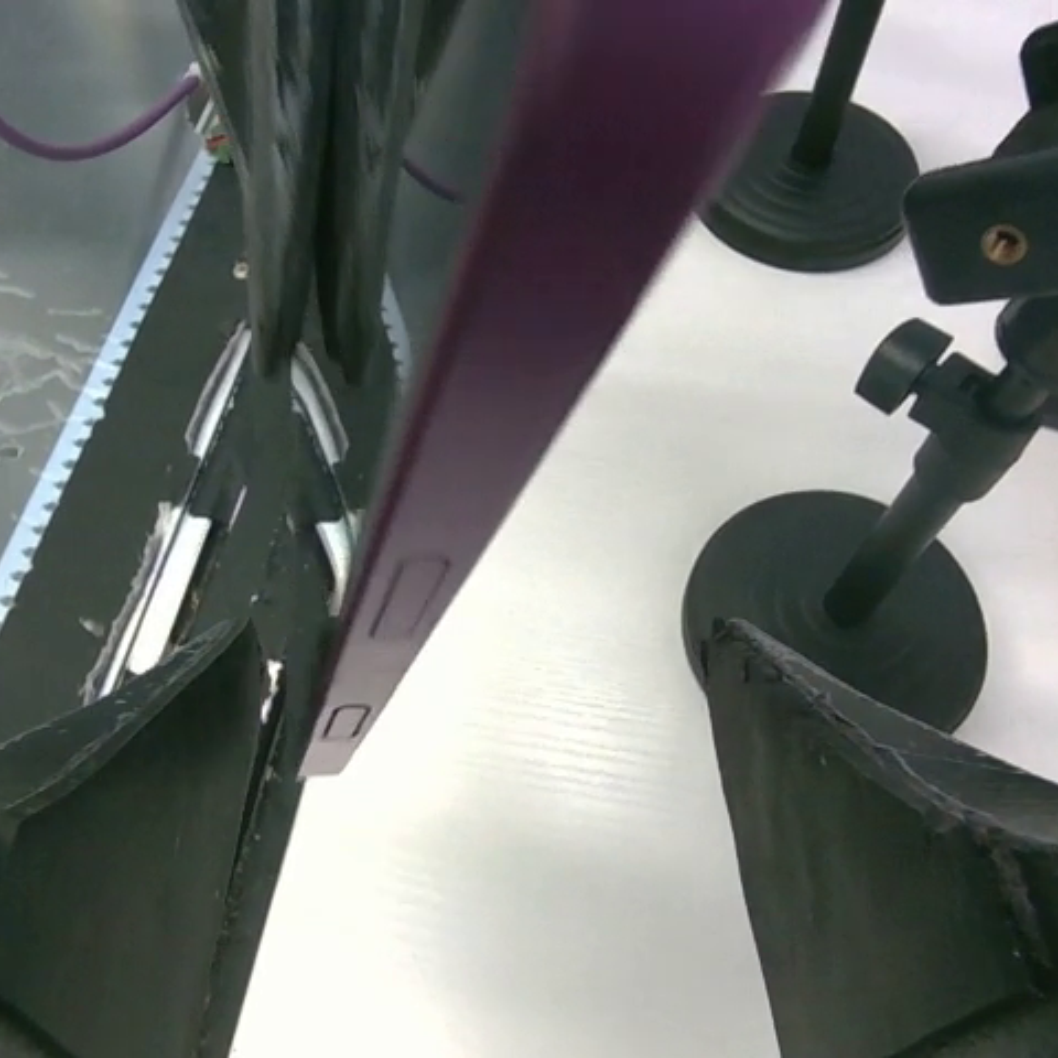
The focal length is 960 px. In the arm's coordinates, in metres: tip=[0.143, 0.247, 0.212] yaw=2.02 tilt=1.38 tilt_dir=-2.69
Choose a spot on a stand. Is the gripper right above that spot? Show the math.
Stand: at (805, 208)
Where the gripper would land: (486, 863)
Offset right in the picture ≈ 0.151 m
Offset up in the picture ≈ 0.294 m
Picture right, in the arm's axes = (cos(yaw), sin(yaw)) = (cos(2.02), sin(2.02)) = (-0.434, 0.901)
Picture up, in the arm's axes = (-sin(yaw), cos(yaw)) = (-0.901, -0.434)
Move = offset right × picture right + offset up × picture up = 0.151 × (-0.434, 0.901) + 0.294 × (-0.901, -0.434) = (-0.330, 0.008) m
Goal = tip + move = (0.143, 0.247) + (-0.330, 0.008) = (-0.187, 0.255) m
Distance to move = √((-0.330)² + 0.008²) = 0.330 m
Lined up (within 0.02 m)? 0.330 ≥ 0.02, so no
